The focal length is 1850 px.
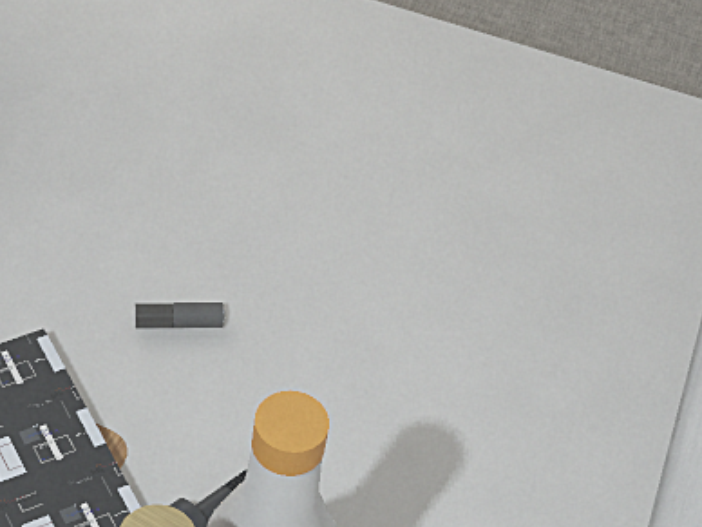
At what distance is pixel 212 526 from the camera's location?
0.799 meters

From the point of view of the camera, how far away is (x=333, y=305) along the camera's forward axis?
1.073m

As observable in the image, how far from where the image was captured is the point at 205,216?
110.5cm

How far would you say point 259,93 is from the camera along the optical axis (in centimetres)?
117.7

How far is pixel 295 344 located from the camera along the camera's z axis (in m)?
1.052

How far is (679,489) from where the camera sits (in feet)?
3.053

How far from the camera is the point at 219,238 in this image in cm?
109.6
